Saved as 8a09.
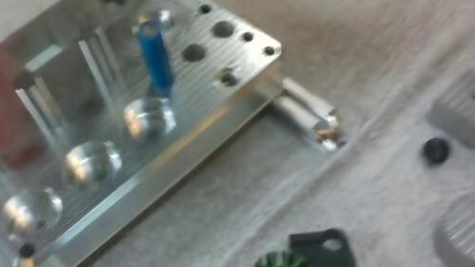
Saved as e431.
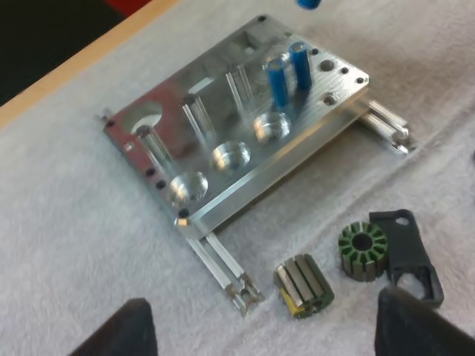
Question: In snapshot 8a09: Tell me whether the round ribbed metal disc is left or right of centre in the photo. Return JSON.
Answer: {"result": "right"}

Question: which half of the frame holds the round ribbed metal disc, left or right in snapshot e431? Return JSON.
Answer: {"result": "right"}

